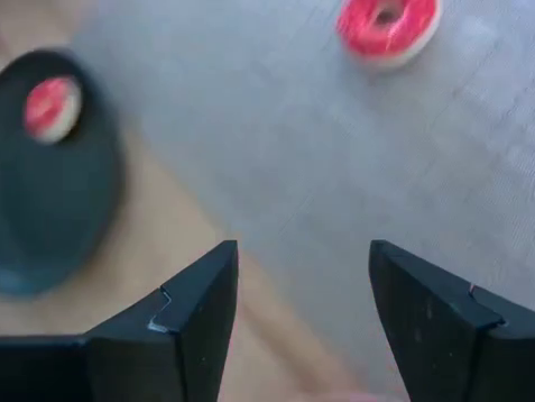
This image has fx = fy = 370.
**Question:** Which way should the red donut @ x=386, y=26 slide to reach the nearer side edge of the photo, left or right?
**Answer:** Right

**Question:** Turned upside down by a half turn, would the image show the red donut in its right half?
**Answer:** No

